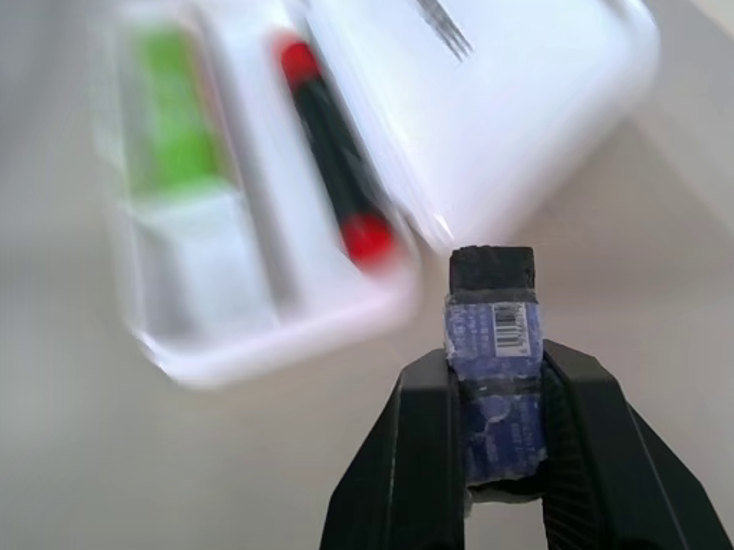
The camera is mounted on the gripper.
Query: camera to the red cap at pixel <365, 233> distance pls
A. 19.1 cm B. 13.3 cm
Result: A. 19.1 cm
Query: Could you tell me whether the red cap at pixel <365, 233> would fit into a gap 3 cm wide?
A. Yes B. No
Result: A. Yes
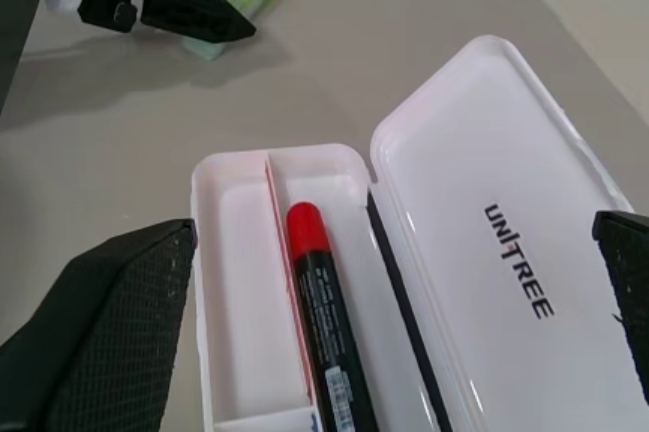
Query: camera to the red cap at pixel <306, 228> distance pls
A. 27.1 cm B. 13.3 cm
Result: A. 27.1 cm
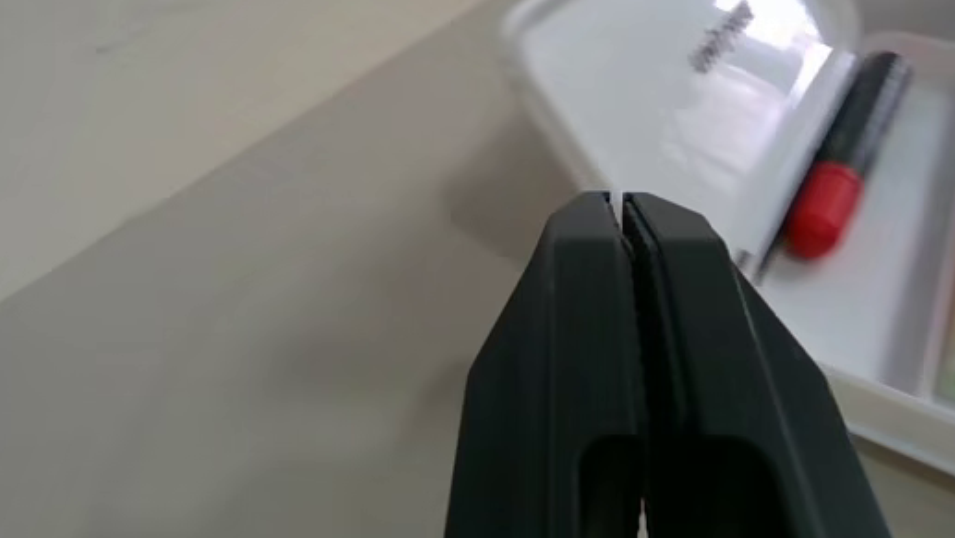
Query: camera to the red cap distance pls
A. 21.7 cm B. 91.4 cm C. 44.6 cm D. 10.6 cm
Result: A. 21.7 cm
